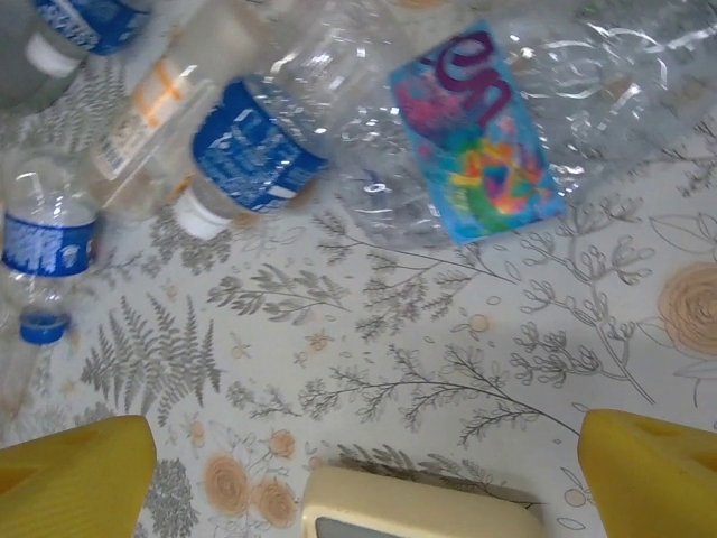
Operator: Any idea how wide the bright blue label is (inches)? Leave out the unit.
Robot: 1.8
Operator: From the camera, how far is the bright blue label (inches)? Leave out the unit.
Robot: 6.8
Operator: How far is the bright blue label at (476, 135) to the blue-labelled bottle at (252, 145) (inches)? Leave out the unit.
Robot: 4.3
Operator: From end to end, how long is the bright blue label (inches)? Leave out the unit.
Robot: 3.3
